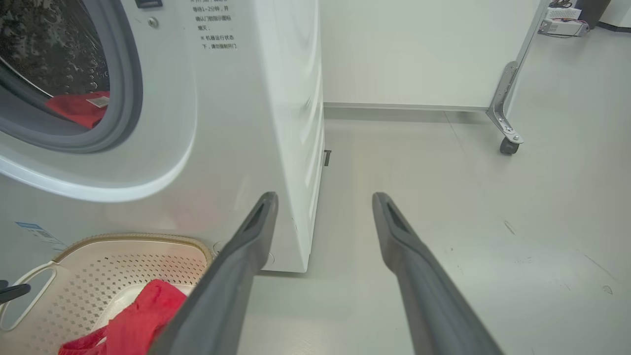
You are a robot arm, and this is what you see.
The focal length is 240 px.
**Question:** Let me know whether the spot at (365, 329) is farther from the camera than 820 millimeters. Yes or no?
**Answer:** no

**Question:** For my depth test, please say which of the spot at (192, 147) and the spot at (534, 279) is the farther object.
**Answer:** the spot at (534, 279)

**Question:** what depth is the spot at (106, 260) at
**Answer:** 399 millimeters

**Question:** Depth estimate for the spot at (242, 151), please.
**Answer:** 251 millimeters

